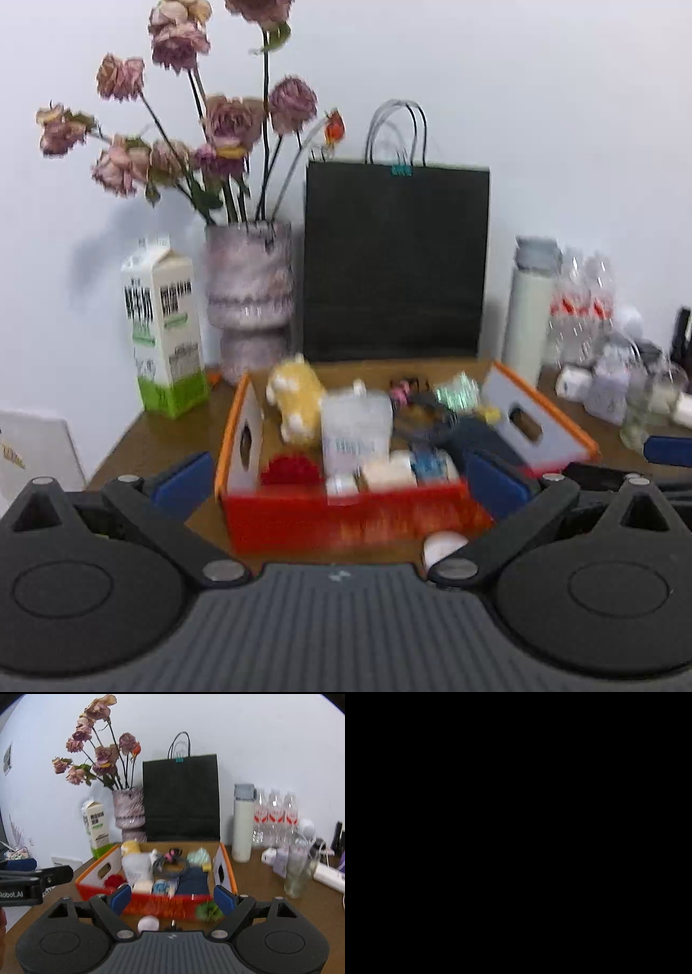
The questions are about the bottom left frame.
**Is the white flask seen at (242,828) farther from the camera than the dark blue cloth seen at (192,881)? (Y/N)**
Y

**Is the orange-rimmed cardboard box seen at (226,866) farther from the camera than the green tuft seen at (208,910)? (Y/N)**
Y

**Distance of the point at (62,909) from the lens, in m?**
0.071 metres

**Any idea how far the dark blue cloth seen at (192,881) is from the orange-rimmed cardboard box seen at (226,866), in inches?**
3.2 inches

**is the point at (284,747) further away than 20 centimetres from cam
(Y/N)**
Y

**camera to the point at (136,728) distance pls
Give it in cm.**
50.2 centimetres

